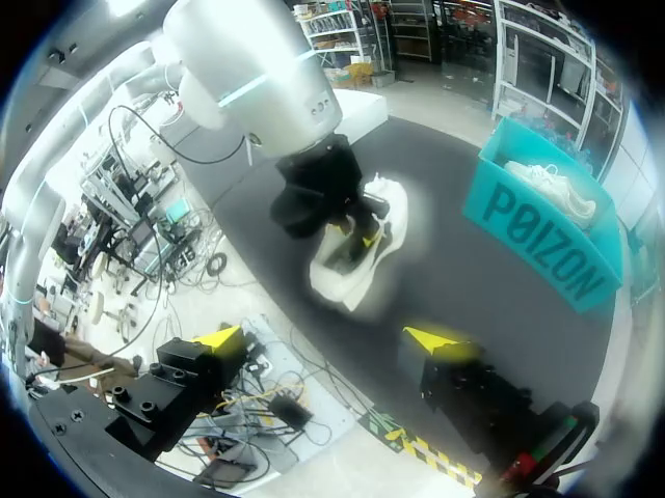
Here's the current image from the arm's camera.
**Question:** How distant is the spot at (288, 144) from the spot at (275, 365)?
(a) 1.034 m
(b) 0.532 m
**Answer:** a

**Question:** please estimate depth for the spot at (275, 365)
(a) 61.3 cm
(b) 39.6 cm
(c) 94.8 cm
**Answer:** c

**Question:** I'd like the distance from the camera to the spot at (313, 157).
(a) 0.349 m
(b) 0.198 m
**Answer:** b

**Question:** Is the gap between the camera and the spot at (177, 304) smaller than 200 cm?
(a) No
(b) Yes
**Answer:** b

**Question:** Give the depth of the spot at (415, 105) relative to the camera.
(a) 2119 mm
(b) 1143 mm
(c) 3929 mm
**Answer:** a

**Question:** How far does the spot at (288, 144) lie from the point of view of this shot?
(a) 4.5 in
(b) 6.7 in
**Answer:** b

